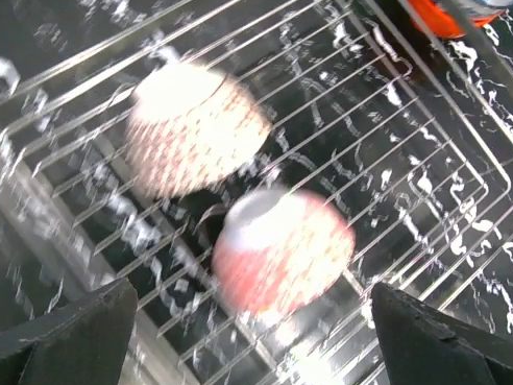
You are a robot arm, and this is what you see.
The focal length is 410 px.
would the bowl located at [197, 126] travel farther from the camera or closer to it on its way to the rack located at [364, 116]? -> Farther
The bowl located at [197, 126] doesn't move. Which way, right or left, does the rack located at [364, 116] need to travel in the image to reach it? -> Left
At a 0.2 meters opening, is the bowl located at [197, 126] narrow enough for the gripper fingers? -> Yes
